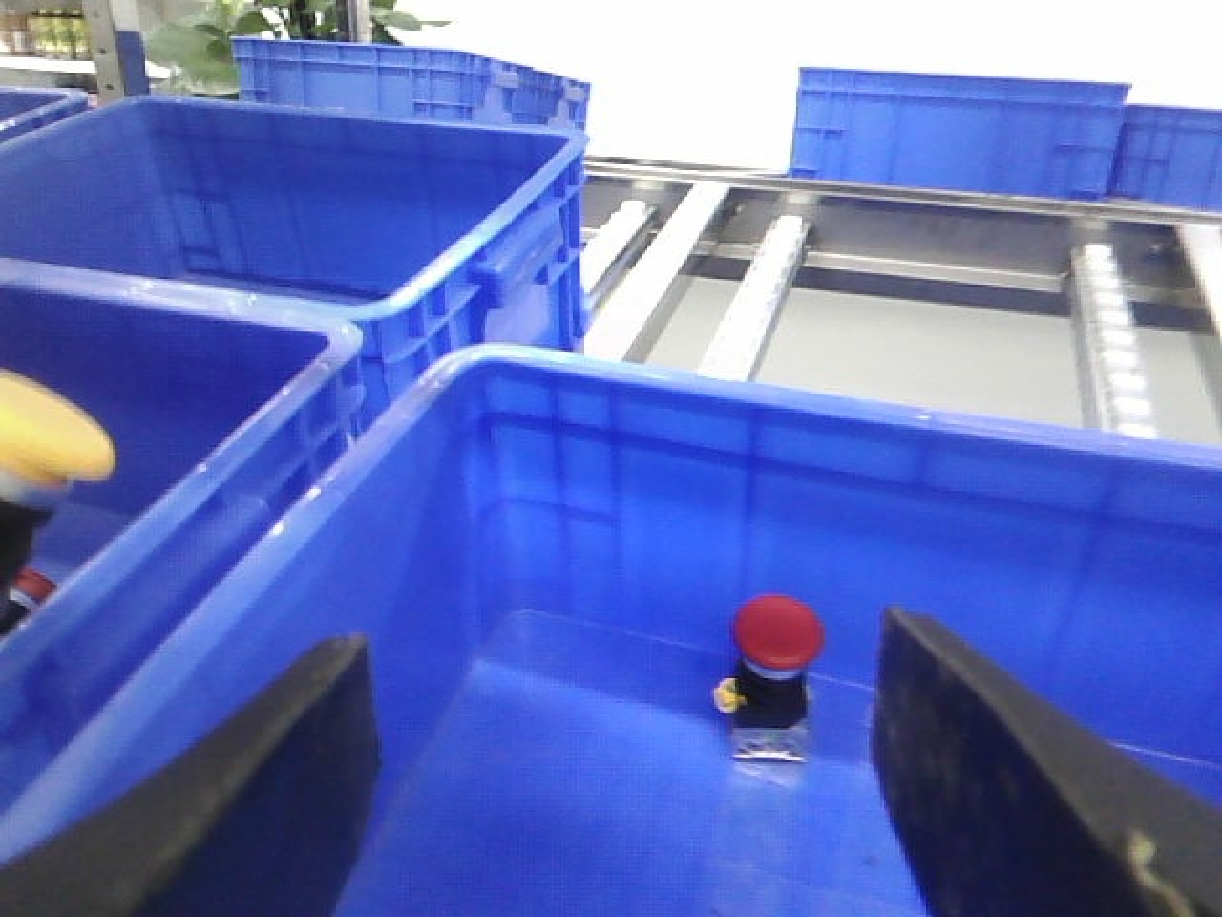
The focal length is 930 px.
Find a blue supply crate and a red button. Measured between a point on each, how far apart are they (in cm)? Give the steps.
Blue supply crate: pixel (995, 134), depth ≈ 109.9 cm
Red button: pixel (778, 629), depth ≈ 38.8 cm
Offset across the image ≈ 57.2 cm
Depth offset = 109.9 - 38.8 = 71.1 cm
Total distance = sqrt(offset across the image^2 + depth offset^2) = sqrt(57.2^2 + 71.1^2) = 91.3 cm
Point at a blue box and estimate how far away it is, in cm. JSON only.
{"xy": [1169, 157], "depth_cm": 124.0}
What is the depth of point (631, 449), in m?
0.42
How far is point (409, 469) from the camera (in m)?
0.38
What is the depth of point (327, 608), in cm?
34.0
